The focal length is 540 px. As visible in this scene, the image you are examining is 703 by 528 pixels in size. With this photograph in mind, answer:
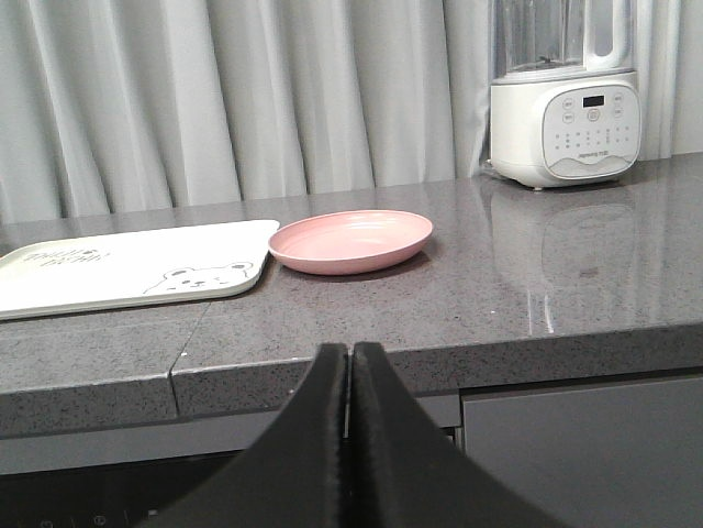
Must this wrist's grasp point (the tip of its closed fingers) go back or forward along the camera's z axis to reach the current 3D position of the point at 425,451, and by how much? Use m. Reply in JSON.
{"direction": "back", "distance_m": 0.044}

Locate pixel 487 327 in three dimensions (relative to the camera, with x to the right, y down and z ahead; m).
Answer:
(0.112, 0.066, 0.448)

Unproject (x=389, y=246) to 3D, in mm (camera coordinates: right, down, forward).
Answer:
(46, 0, 651)

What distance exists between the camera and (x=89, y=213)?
3.453 feet

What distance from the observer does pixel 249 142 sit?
103.4 cm

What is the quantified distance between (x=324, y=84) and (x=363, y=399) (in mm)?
967

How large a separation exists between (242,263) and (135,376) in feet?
0.795

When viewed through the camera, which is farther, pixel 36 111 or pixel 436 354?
pixel 36 111

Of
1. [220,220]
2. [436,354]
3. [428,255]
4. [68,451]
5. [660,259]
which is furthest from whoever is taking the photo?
[220,220]

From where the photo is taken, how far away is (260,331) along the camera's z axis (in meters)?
0.482

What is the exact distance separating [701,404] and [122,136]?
97.7cm

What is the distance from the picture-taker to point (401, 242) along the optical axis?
0.657 metres

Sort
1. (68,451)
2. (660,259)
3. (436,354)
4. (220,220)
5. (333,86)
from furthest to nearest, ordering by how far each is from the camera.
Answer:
(333,86)
(220,220)
(660,259)
(68,451)
(436,354)

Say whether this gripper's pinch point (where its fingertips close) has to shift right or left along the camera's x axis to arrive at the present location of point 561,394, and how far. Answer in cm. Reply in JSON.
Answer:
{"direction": "right", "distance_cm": 17.4}

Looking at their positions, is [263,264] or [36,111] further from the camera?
[36,111]

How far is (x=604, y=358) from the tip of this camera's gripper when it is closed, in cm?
37.3

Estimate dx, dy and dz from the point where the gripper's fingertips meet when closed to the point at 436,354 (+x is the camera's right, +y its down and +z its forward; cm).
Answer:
(6.7, 5.5, 30.8)

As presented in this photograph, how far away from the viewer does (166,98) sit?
1.004m

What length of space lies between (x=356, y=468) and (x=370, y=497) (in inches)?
1.08

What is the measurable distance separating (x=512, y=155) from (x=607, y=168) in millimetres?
141

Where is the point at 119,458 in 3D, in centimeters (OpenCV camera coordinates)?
(-19.8, 18.0, 46.8)

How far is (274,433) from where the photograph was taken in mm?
81

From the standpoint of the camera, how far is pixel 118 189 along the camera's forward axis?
1059 mm

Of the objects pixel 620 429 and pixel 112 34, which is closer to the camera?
pixel 620 429

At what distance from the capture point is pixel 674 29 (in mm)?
952

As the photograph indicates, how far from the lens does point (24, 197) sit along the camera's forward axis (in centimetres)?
104.5

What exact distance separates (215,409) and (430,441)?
0.393m
